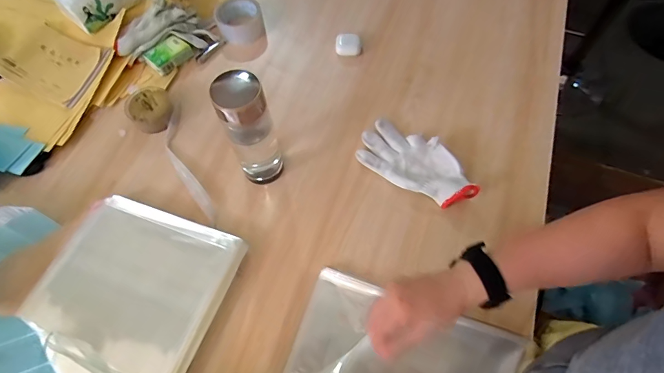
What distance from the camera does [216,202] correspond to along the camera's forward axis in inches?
23.76

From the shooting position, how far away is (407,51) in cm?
75.4

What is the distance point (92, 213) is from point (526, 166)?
68.9 cm

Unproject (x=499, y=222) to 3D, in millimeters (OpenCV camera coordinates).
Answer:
(246, 53, 566)

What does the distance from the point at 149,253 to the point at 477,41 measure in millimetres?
699

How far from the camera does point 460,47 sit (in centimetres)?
74.7

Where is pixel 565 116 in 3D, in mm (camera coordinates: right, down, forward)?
(958, -287, 1581)

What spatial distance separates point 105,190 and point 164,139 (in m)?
0.121

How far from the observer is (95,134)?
67.8cm

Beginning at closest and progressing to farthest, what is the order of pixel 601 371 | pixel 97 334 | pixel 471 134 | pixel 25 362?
pixel 601 371
pixel 25 362
pixel 97 334
pixel 471 134

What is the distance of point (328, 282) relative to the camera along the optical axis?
1.704 feet

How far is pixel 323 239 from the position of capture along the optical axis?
57.1 centimetres

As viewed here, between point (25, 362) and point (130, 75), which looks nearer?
point (25, 362)

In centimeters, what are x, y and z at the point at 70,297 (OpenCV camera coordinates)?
(-36.6, 15.6, 54.0)

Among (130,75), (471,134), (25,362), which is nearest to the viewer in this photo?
(25,362)

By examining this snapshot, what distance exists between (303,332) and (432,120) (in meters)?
0.413

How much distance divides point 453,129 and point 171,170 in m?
0.481

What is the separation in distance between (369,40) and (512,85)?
0.281m

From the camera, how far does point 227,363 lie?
50.0cm

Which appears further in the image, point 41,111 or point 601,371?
point 41,111

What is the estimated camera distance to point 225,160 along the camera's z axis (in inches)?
25.24

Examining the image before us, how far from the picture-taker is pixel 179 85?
28.63 inches
